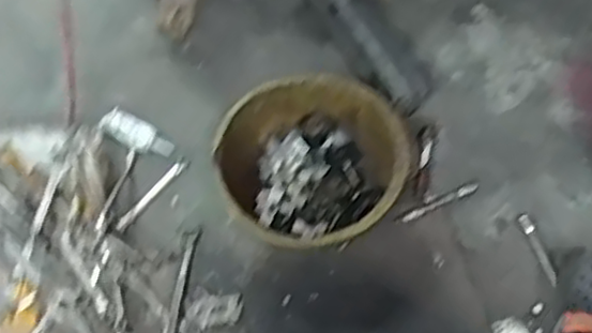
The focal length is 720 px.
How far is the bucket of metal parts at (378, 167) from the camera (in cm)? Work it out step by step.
Edge pixels: (213, 162), (416, 162)
Real size ≈ 35.4 cm
Apparent size = 416 - 213 = 203 px
Depth = focal length · real size / apparent size = 720 · 35.4 / 203 = 125.6 cm
